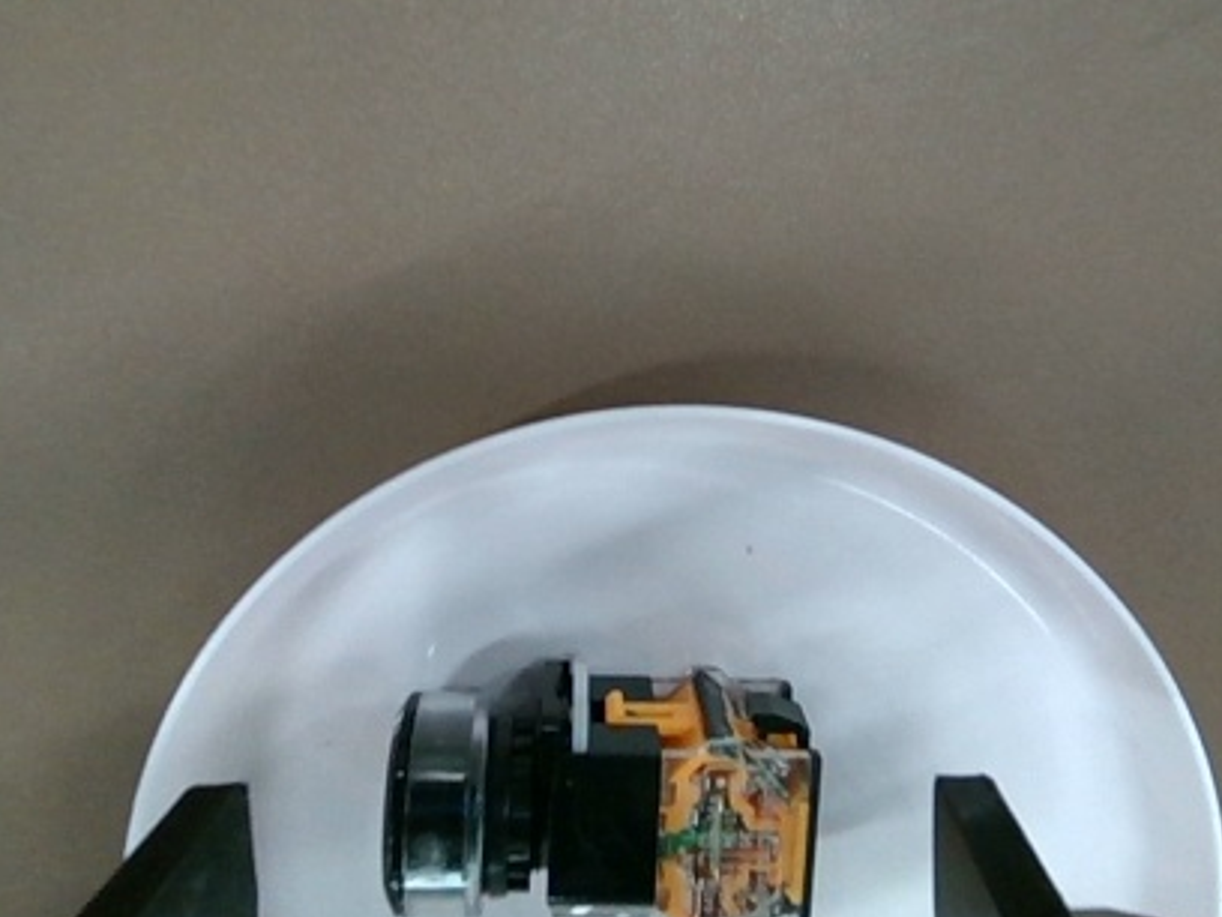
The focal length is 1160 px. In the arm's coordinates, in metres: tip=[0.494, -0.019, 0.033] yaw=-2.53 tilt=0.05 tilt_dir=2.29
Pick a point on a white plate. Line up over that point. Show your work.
White plate: pixel (645, 540)
Spot straight below the gripper: (595, 763)
Gap right in the picture: about 0.008 m
Gap up in the picture: about 0.026 m
Picture right, in the arm's axes = (cos(yaw), sin(yaw)) = (cos(-2.53), sin(-2.53)) = (-0.819, -0.574)
Picture up, in the arm's axes = (-sin(yaw), cos(yaw)) = (0.574, -0.819)
Move = gap right * picture right + gap up * picture up = 0.008 * (-0.819, -0.574) + 0.026 * (0.574, -0.819) = (0.008, -0.026) m
Target = tip + move = (0.494, -0.019) + (0.008, -0.026) = (0.502, -0.045) m
Length of the move = sqrt(0.008^2 + (-0.026)^2) = 0.027 m
Lined up already (within 0.02 m)? 0.027 >= 0.02, so no
